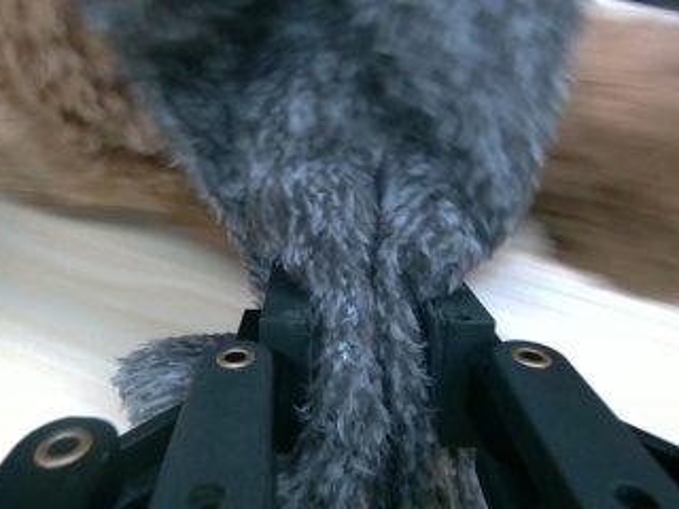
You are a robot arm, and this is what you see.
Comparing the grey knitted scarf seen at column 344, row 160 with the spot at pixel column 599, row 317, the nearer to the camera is the grey knitted scarf seen at column 344, row 160.
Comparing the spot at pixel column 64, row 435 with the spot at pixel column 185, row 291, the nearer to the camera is the spot at pixel column 64, row 435.
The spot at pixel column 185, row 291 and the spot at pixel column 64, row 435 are 5.8 inches apart.
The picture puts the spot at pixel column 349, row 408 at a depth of 3.0 inches.
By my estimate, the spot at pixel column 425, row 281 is 3.3 inches from the camera.
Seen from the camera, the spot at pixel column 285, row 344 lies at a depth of 3.0 inches.
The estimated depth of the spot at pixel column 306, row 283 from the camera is 3.2 inches.
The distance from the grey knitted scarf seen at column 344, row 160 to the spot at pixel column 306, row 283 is 0.9 inches.
